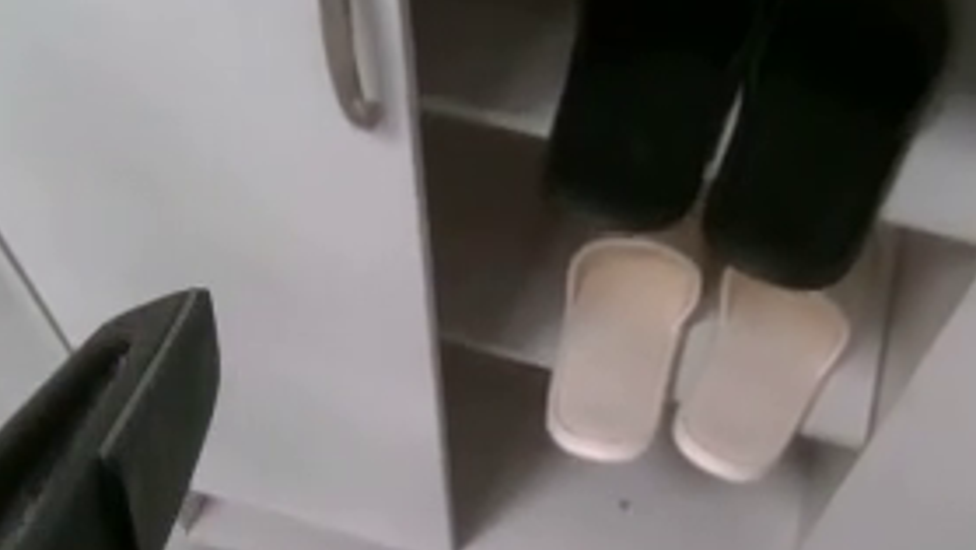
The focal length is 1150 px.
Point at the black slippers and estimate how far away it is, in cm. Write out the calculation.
Pixel: (736, 57)
Edges: (582, 19), (908, 136)
Span in pixels = √((908 − 582)² + (136 − 19)²) = 346 px
Real span ≈ 18.6 cm
Distance = focal length × real span / span in pixels = 1150 × 18.6 / 346 = 61.8 cm
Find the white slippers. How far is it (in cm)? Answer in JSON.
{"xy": [620, 355], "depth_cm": 80.7}
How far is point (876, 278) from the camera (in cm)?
82.5
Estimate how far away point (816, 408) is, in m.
0.80
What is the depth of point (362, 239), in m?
0.60
